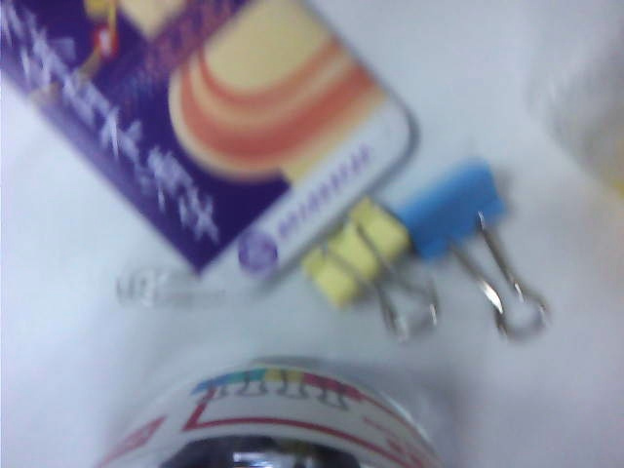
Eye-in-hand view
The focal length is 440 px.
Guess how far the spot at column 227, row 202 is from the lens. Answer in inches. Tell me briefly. Estimated at 4.7 inches.
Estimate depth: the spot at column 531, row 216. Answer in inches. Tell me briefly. Roughly 4.9 inches.
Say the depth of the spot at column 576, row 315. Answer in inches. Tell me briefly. Around 4.9 inches.
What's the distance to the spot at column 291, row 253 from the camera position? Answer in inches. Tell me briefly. That's 4.8 inches.
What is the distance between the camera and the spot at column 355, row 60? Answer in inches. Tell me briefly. I'd say 4.7 inches.
